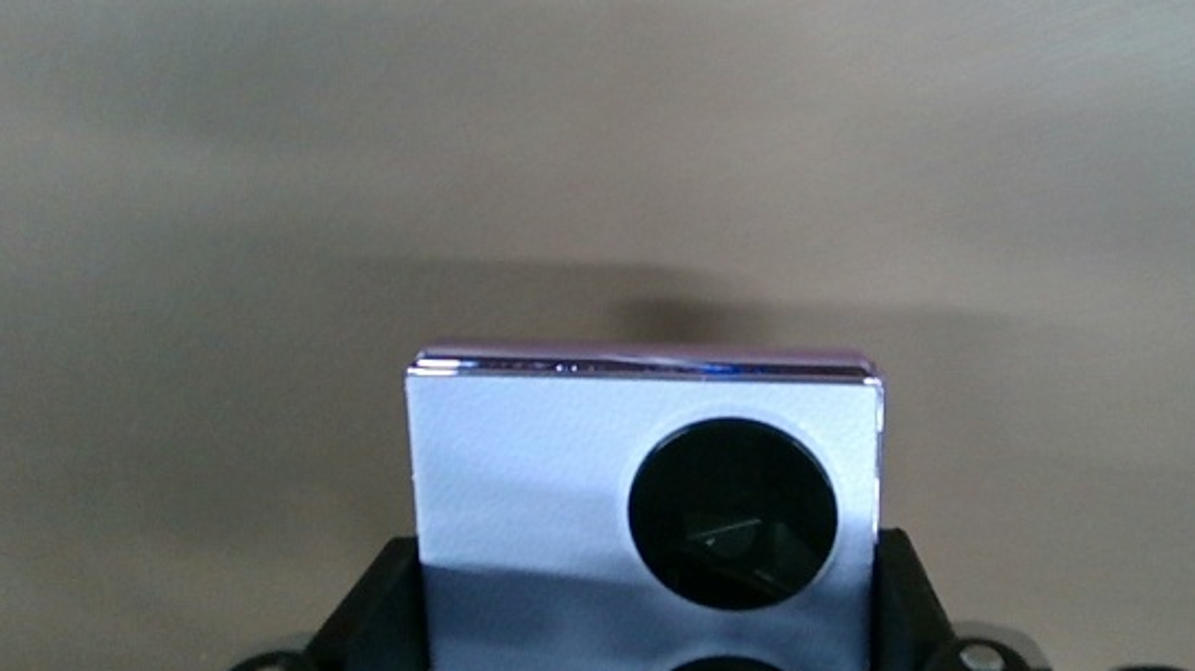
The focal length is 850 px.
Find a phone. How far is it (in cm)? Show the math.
Position in the image: (647, 518)
Edge pixels: (422, 558), (871, 558)
Size in pixels = 871 - 422 = 449 px
Real size: about 7.1 cm
Distance from the camera = focal length * real size / size in pixels = 850 * 7.1 / 449 = 13.4 cm
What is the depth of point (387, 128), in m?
0.18
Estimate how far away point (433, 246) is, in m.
0.19
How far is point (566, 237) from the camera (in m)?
0.18
